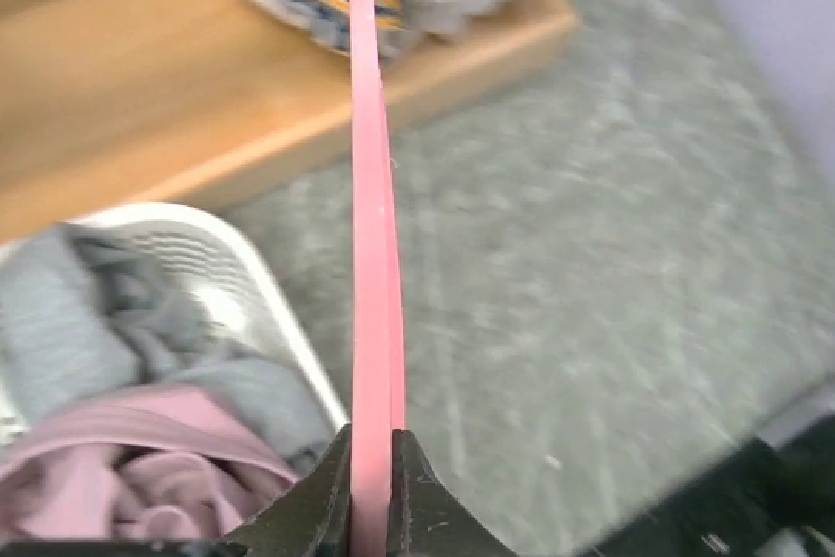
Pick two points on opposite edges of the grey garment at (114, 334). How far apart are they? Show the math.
Physical size ≈ 16.1 cm
Edge pixels: (0, 314), (284, 366)
Apparent size = sqrt((284 - 0)^2 + (366 - 314)^2) = 289 px
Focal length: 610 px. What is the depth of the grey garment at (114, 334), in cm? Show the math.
Depth = focal length * physical size / apparent size = 610 * 16.1 / 289 = 34.0 cm
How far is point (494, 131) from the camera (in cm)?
55.5
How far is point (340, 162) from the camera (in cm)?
51.8
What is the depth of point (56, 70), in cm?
48.0
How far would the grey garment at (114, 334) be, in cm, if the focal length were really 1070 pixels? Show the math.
Depth = focal length * physical size / apparent size = 1070 * 16.1 / 289 = 59.6 cm
